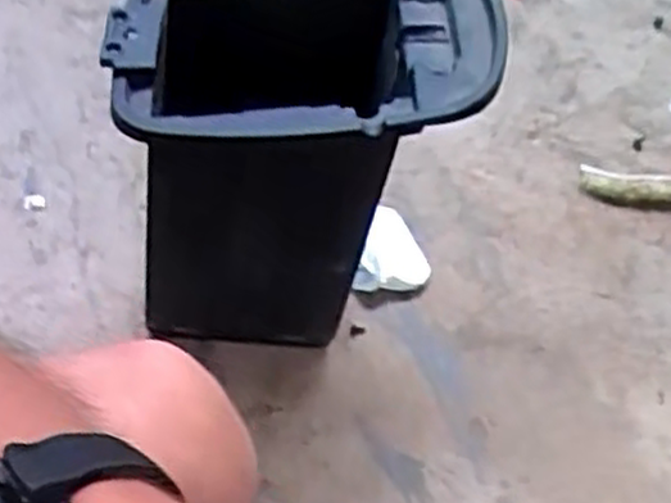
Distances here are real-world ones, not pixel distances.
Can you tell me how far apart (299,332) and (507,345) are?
8.68 inches

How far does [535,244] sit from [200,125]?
0.460m

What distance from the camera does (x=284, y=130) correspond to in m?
0.655

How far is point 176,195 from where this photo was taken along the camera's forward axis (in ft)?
2.439

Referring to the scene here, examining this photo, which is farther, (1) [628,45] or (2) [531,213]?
(1) [628,45]

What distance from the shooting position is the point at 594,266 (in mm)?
1023

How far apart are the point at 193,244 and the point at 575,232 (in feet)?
1.402

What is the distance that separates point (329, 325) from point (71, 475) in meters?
0.566

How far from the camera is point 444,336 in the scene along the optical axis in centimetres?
95.3

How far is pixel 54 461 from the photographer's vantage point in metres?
0.277

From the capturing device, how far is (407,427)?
889mm

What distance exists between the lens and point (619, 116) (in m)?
1.140

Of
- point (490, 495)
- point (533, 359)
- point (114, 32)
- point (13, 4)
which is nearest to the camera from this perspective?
point (114, 32)

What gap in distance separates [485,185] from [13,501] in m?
0.841

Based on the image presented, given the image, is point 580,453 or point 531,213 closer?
point 580,453

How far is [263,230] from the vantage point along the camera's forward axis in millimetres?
755

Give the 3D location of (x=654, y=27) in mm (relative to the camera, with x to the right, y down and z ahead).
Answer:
(395, -277, 1226)

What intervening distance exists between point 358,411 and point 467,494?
0.397 feet

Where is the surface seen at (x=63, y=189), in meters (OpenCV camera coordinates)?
(-0.282, -0.064, 0.995)

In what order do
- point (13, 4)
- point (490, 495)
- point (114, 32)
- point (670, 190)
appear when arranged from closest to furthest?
point (114, 32) → point (490, 495) → point (670, 190) → point (13, 4)

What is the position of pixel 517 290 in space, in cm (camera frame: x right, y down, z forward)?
(18.7, 4.0, 100.8)

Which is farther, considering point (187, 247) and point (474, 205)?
point (474, 205)

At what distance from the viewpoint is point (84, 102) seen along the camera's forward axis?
1063 millimetres
